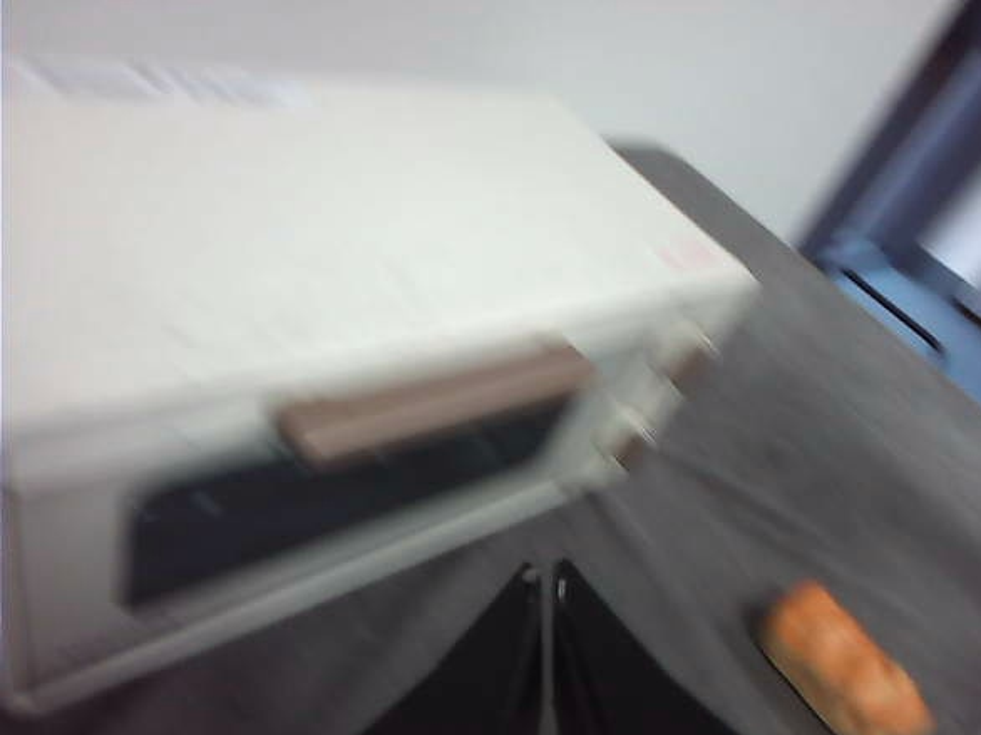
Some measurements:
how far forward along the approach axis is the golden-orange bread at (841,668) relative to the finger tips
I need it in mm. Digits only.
275
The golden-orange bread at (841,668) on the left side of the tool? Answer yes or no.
No
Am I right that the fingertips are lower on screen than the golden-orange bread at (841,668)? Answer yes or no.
No
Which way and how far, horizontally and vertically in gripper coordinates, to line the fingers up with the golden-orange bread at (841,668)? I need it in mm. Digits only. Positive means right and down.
(177, 244)
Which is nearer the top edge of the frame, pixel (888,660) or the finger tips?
The finger tips
